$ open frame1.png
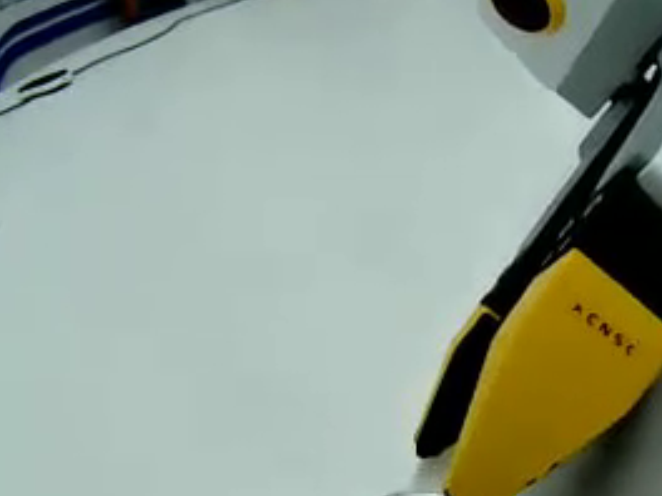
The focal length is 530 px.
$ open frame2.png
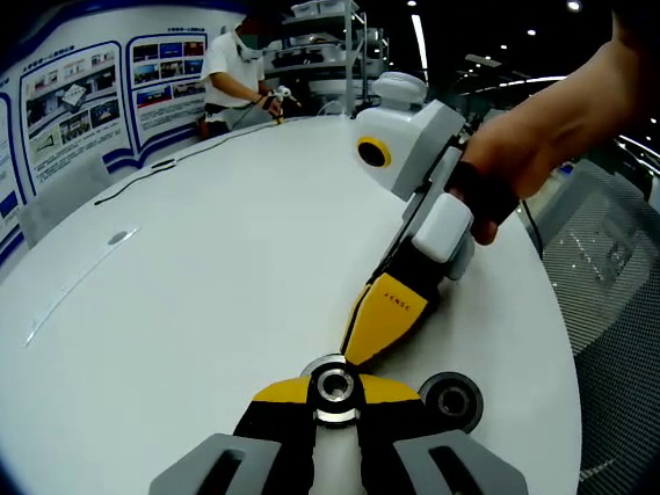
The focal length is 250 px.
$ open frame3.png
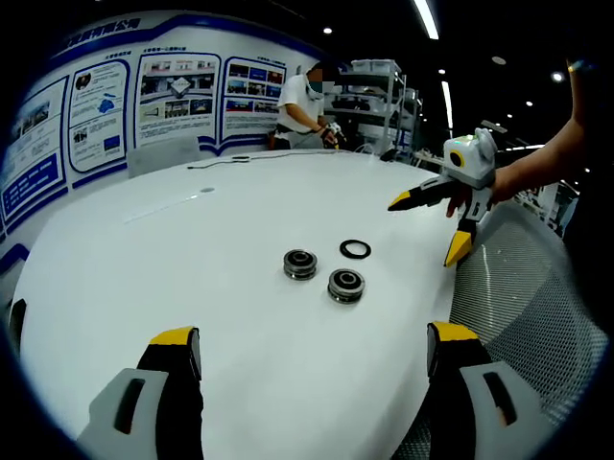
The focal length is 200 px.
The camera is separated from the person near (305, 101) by 1.376 metres.
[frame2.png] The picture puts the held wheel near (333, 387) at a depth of 0.119 metres.
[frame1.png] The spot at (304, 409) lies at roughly 0.178 metres from the camera.
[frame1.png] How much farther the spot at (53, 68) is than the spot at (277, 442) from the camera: 0.715 metres.
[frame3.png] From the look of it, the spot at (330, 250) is 0.303 metres from the camera.
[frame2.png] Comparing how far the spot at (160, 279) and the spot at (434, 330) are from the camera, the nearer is the spot at (434, 330).
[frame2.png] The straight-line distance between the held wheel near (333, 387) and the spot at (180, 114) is 2.597 metres.
